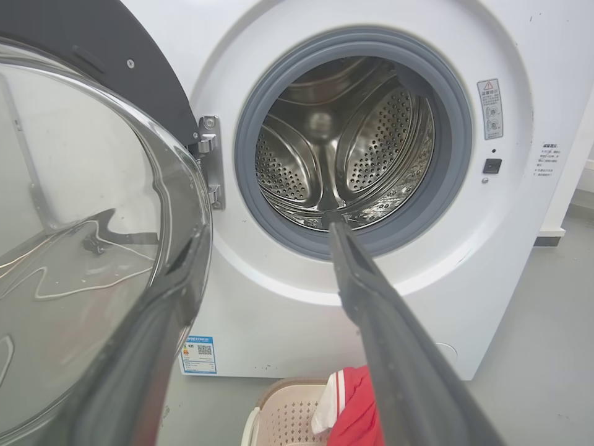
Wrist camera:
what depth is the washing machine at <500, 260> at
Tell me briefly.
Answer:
50.8cm, roughly.
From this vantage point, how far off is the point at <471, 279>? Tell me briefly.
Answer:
Roughly 52.2cm.
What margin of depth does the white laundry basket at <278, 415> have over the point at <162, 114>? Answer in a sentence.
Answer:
It's 19.4cm farther away.
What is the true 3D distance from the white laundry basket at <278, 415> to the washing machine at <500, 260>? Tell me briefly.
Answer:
43.9cm
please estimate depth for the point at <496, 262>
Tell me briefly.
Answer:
Depth: 50.9cm.
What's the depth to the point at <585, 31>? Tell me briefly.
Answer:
Around 36.2cm.
